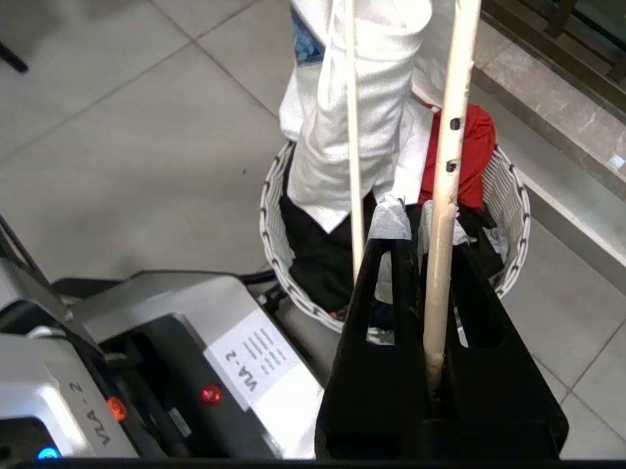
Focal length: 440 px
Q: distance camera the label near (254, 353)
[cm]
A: about 60.1 centimetres
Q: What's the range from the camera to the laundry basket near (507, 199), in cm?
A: about 63.8 centimetres
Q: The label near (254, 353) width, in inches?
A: about 3.7 inches
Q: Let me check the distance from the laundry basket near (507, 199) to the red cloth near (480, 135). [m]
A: about 0.106 metres
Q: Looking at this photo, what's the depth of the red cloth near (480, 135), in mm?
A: about 599 millimetres
